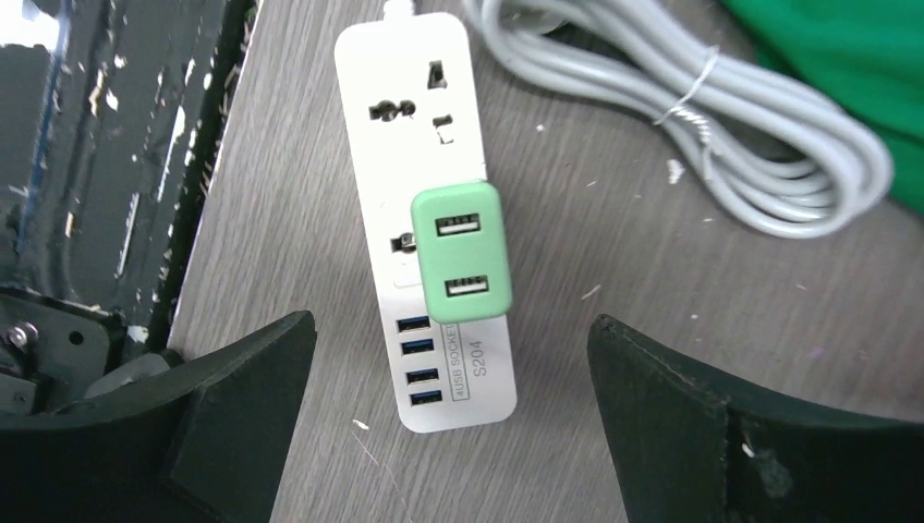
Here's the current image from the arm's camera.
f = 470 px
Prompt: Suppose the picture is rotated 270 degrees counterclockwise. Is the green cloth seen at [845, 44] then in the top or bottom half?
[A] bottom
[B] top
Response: A

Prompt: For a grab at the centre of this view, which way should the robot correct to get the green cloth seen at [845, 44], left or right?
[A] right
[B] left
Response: A

